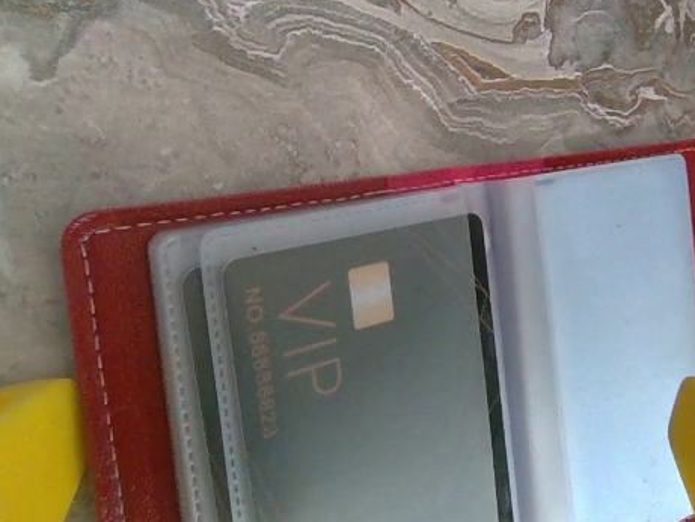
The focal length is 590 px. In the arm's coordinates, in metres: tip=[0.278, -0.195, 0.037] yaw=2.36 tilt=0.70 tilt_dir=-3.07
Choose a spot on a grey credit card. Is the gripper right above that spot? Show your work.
Grey credit card: at (374, 399)
Where the gripper would land: (337, 389)
Offset right in the image: about 0.007 m
Offset up in the image: about -0.003 m
Image right, in the arm's axes = (cos(yaw), sin(yaw)) = (cos(2.36), sin(2.36)) = (-0.710, 0.704)
Image up, in the arm's axes = (-sin(yaw), cos(yaw)) = (-0.704, -0.710)
Move = offset right * image right + offset up * image up = 0.007 * (-0.710, 0.704) + (-0.003) * (-0.704, -0.710) = (-0.003, 0.007) m
Goal = tip + move = (0.278, -0.195) + (-0.003, 0.007) = (0.275, -0.188) m
Length of the move = sqrt((-0.003)^2 + 0.007^2) = 0.008 m
Lined up (within 0.02 m)? 0.008 < 0.02, so yes
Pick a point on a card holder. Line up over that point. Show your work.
Card holder: at (104, 323)
Where the gripper would land: (337, 389)
Offset right in the image: about -0.039 m
Offset up in the image: about 0.014 m
Image right, in the arm's axes = (cos(yaw), sin(yaw)) = (cos(2.36), sin(2.36)) = (-0.710, 0.704)
Image up, in the arm's axes = (-sin(yaw), cos(yaw)) = (-0.704, -0.710)
Move = offset right * image right + offset up * image up = -0.039 * (-0.710, 0.704) + 0.014 * (-0.704, -0.710) = (0.018, -0.037) m
Goal = tip + move = (0.278, -0.195) + (0.018, -0.037) = (0.296, -0.232) m
Length of the move = sqrt(0.018^2 + (-0.037)^2) = 0.041 m
Lined up to begin with (within 0.02 m)? 0.041 >= 0.02, so no
